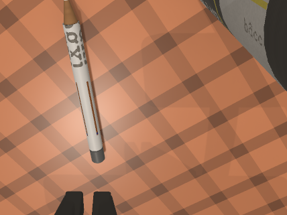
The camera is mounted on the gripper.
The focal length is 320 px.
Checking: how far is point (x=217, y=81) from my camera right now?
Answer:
7.9in.
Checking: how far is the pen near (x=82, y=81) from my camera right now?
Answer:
7.3in.
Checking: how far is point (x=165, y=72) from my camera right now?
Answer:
7.7in.
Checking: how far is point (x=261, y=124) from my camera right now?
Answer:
8.7in.
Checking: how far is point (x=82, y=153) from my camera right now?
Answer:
8.9in.
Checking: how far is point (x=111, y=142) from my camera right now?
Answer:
8.7in.
